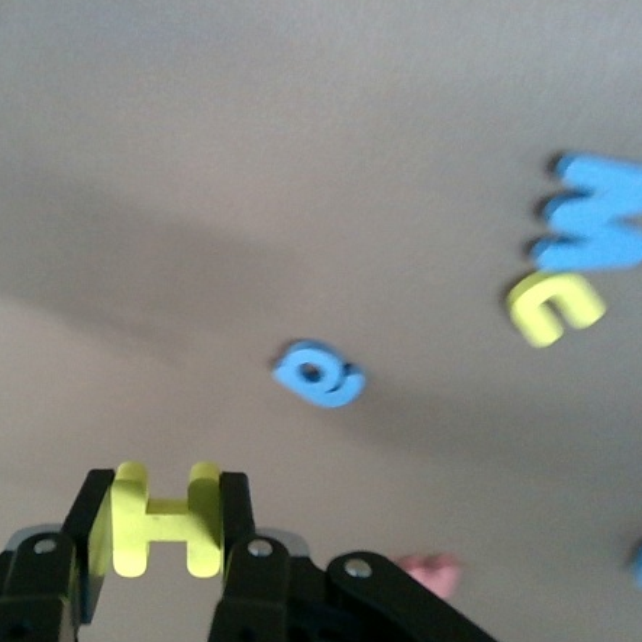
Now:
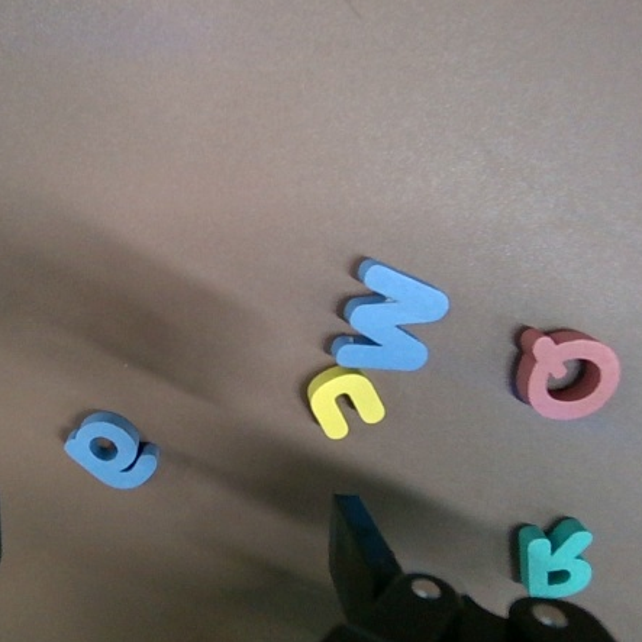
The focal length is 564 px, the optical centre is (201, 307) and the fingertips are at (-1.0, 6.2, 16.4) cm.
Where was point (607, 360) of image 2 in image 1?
out of view
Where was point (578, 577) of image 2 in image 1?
out of view
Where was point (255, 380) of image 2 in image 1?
[449, 297]
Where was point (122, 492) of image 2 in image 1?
[332, 409]
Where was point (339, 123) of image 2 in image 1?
[520, 14]
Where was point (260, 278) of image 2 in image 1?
[446, 194]
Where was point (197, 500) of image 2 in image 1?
[404, 414]
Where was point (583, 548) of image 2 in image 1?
out of view
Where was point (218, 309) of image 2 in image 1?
[404, 233]
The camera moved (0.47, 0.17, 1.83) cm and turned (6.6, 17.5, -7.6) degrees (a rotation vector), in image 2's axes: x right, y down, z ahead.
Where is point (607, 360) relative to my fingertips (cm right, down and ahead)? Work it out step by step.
In image 1: out of view, so can't triangulate
Depth by eye ≈ 19.6 cm
Right of the camera ≈ 14.3 cm
Down from the camera ≈ 1.9 cm
From the fingertips = (right, down, depth) − fingertips = (14.3, 1.9, 19.6) − (-1.0, 6.2, 16.4) = (15.3, -4.3, 3.2) cm
Would the fingertips close on that exact spot? no
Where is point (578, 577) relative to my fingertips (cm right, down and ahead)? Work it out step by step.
In image 1: out of view, so can't triangulate
Depth by eye ≈ 23.1 cm
Right of the camera ≈ 15.6 cm
Down from the camera ≈ 11.2 cm
From the fingertips = (right, down, depth) − fingertips = (15.6, 11.2, 23.1) − (-1.0, 6.2, 16.4) = (16.6, 5.0, 6.7) cm
Would the fingertips close on that exact spot? no
